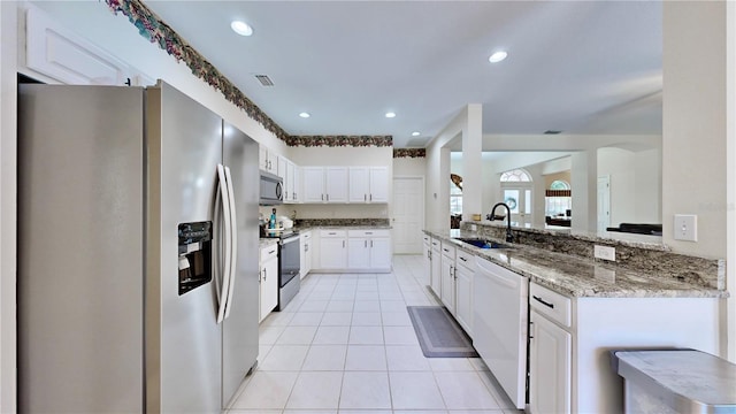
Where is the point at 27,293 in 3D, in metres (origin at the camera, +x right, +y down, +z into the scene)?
(-1.39, 0.35, 1.06)

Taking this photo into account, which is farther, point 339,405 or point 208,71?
point 208,71

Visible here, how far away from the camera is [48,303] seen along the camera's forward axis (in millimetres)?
1064

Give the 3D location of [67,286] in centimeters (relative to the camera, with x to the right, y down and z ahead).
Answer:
(-123, 33, 106)

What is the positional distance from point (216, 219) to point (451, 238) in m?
2.37

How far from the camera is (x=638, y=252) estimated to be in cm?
147

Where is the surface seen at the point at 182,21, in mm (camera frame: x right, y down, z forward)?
(-1460, -1460, 2051)

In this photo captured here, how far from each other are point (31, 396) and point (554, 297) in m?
2.32

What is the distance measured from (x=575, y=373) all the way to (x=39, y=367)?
2.27 meters

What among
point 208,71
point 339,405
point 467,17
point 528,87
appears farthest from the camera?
point 528,87

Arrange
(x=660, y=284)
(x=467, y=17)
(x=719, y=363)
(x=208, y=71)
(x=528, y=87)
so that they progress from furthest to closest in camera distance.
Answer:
1. (x=528, y=87)
2. (x=208, y=71)
3. (x=467, y=17)
4. (x=660, y=284)
5. (x=719, y=363)

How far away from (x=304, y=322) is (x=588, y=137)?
6.62 m

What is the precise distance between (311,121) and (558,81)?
3.55 m

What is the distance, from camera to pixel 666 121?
54.0 inches

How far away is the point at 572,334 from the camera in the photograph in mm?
1166

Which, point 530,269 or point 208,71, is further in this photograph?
point 208,71

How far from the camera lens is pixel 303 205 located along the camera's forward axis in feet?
18.6

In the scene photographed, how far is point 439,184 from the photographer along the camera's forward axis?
5312 mm

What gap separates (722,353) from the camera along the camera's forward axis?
1.15 m

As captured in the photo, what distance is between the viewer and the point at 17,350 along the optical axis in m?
1.07

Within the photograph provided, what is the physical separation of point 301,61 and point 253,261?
1985mm

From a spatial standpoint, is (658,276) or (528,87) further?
(528,87)

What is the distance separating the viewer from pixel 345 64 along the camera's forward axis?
2678 millimetres
